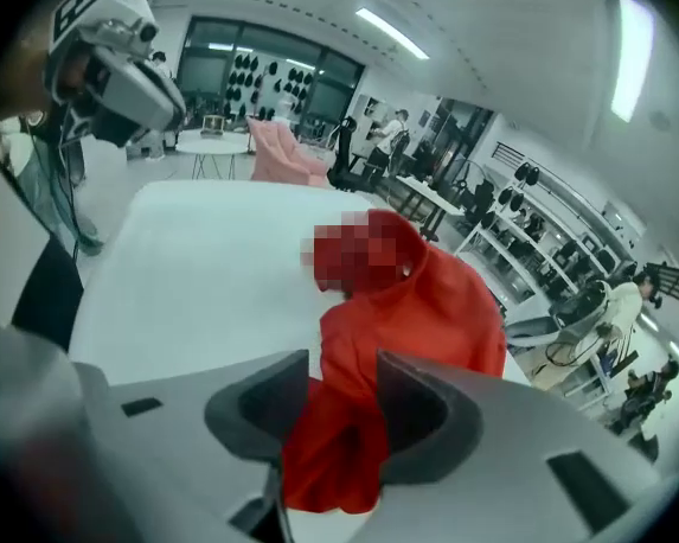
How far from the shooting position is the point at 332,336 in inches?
5.47

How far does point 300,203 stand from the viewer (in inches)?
15.23

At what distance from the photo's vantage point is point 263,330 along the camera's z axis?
0.548ft

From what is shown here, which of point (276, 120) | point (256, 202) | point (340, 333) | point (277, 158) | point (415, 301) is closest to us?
point (340, 333)

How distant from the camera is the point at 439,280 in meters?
0.16

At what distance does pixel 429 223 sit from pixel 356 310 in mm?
1900

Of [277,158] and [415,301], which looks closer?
[415,301]

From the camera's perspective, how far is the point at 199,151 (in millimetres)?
759

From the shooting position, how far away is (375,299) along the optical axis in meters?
0.15

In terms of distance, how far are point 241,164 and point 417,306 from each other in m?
3.37

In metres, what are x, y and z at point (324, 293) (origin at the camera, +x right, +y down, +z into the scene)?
(-0.020, 0.028, 0.227)

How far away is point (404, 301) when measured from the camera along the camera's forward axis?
0.16 metres

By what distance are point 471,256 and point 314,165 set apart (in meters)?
2.75

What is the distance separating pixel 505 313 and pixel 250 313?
260.9cm

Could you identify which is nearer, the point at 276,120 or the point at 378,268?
the point at 378,268

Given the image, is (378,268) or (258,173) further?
(258,173)

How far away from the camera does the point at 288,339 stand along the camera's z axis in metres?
0.17

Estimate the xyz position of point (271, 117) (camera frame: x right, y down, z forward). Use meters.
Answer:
(-1.403, -3.143, 2.847)

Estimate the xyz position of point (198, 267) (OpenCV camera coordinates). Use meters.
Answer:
(-0.171, -0.004, 0.185)

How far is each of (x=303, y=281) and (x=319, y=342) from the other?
83 millimetres

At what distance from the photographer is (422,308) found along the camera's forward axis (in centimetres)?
15.9

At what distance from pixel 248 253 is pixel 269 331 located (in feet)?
0.39

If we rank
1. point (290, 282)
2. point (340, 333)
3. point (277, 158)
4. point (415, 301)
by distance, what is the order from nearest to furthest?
point (340, 333)
point (415, 301)
point (290, 282)
point (277, 158)
